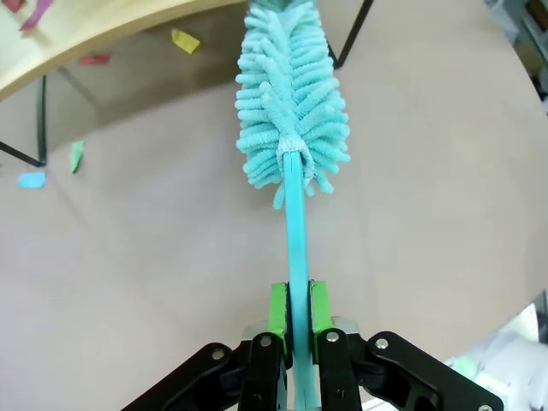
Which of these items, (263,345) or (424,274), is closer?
(263,345)

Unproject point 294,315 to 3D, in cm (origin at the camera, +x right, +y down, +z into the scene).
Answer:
(0.7, 4.7, 13.5)

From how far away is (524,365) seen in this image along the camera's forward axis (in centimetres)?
35.7

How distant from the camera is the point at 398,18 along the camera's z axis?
391 millimetres

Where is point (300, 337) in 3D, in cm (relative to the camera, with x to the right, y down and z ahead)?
(1.0, 5.7, 13.2)

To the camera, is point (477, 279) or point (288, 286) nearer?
point (288, 286)

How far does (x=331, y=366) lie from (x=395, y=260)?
0.903 feet

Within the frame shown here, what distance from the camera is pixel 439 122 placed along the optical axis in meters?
0.37

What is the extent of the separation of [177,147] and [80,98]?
166 mm

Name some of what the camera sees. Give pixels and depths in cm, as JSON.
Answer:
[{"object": "fluffy teal duster", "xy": [291, 103], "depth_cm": 16.2}]

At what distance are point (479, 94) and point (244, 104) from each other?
1.348 ft

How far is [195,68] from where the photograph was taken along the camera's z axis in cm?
35.1

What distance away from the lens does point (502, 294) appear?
34.4 centimetres

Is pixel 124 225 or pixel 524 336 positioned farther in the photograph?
pixel 524 336

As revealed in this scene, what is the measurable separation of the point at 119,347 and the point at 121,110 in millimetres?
279

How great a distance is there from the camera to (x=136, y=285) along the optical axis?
308 millimetres

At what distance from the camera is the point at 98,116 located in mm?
332

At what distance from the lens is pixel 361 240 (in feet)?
1.10
